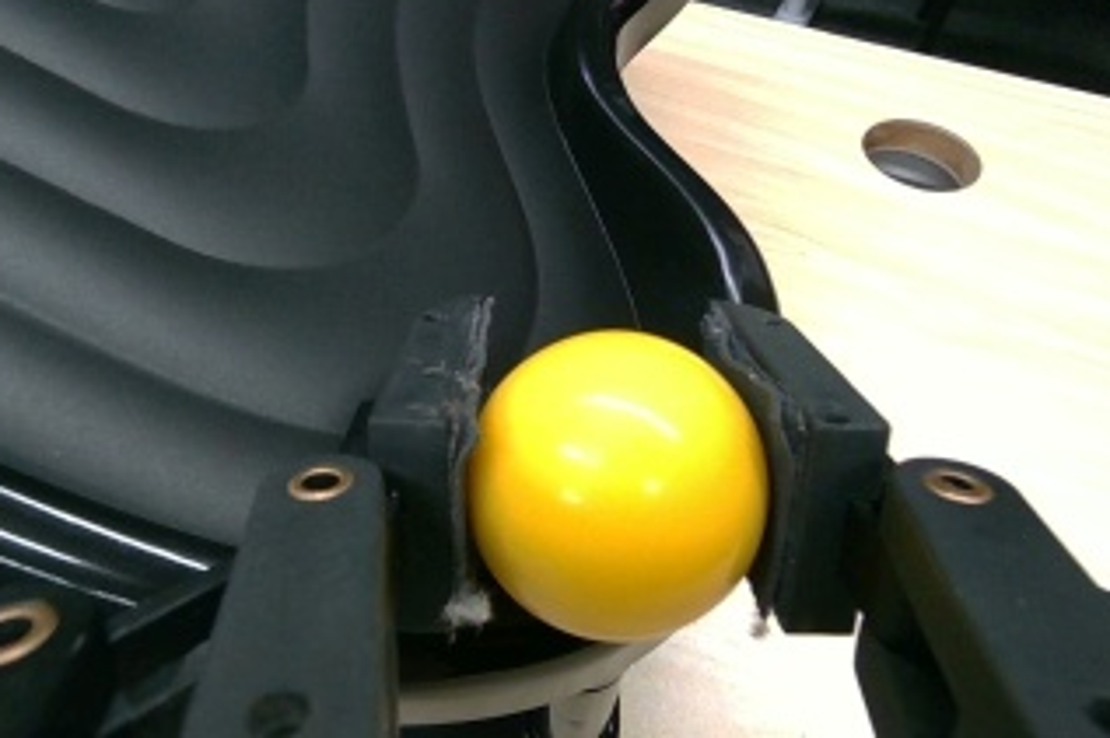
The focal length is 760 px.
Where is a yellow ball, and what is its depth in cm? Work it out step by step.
Position in the image: (618, 463)
Endpoints: (616, 334), (616, 638)
Size in pixels = 638 - 334 = 304 px
Actual size ≈ 3.2 cm
Depth = focal length × actual size / size in pixels = 760 × 3.2 / 304 = 8.0 cm
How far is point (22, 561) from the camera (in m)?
0.076
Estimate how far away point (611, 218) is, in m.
0.153
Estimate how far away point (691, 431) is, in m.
0.078
